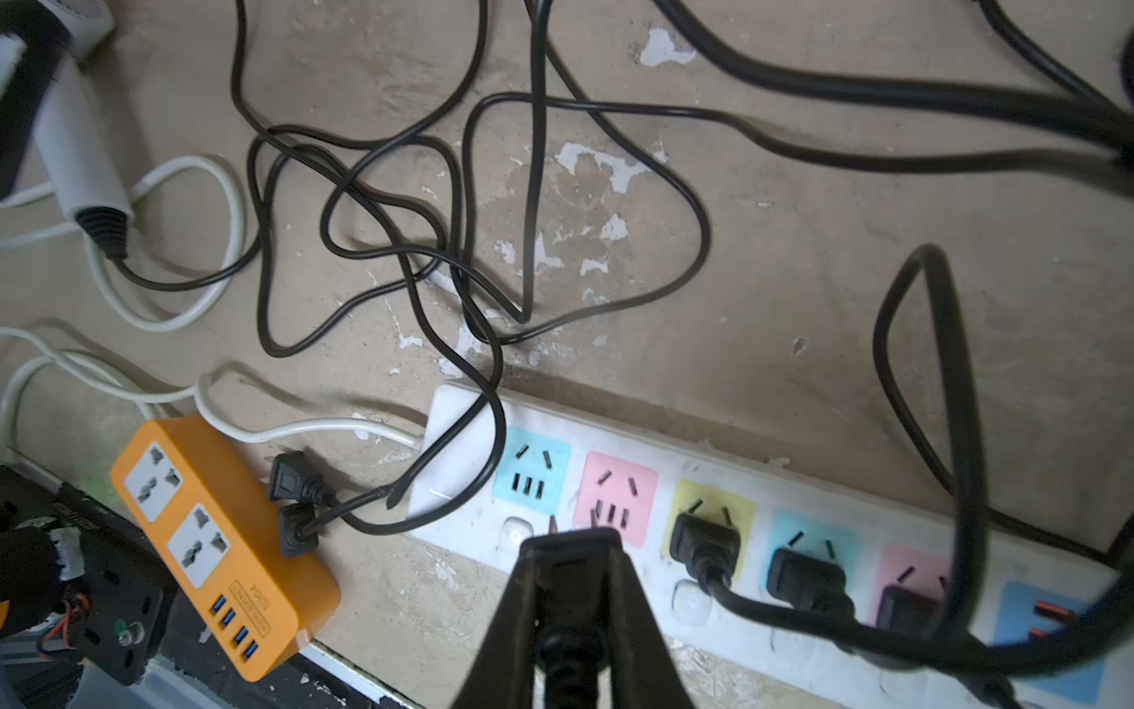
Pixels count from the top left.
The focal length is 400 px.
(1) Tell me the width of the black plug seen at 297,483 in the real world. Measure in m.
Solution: 0.031 meters
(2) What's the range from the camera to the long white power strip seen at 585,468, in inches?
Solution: 7.4 inches
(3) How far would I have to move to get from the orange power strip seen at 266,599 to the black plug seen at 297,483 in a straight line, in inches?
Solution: 2.3 inches
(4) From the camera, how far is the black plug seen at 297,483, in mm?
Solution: 238 millimeters
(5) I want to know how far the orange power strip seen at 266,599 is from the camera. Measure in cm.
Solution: 22.2 centimeters
